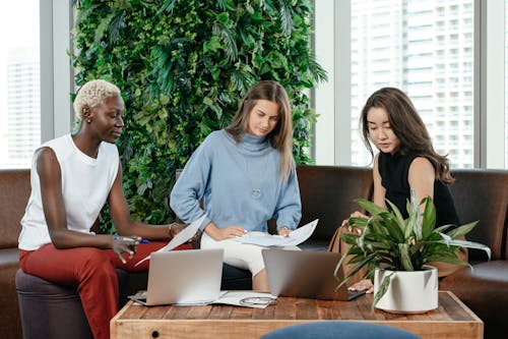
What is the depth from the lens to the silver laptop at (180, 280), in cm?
252.9
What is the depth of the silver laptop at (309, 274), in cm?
257.6
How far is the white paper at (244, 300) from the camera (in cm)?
264.5
